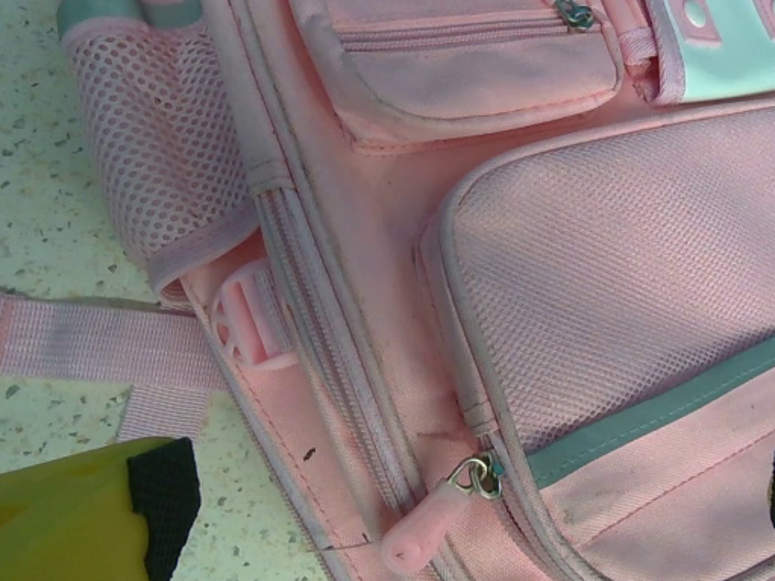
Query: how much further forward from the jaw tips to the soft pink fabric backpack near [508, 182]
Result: 10.4 centimeters.
